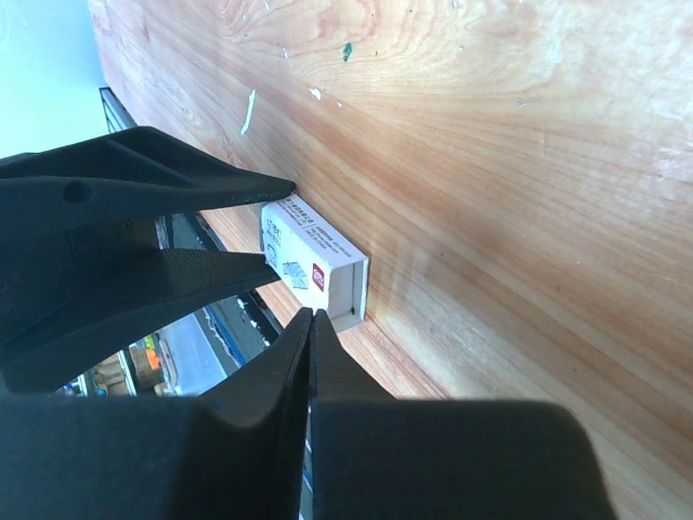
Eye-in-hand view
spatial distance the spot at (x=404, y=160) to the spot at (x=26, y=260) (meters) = 0.140
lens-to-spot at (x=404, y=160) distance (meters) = 0.133
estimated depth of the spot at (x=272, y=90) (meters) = 0.194
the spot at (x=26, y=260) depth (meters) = 0.166
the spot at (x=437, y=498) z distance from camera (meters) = 0.030
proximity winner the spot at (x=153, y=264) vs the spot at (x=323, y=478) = spot at (x=323, y=478)
